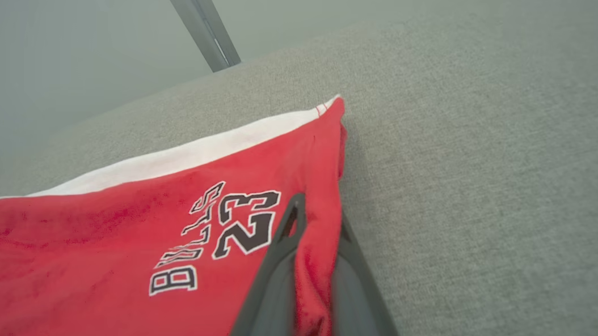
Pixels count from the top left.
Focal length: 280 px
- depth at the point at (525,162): 13.6 cm.
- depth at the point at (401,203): 14.0 cm.
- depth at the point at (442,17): 25.6 cm.
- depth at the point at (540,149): 13.8 cm.
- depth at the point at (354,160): 16.5 cm.
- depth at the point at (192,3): 52.3 cm.
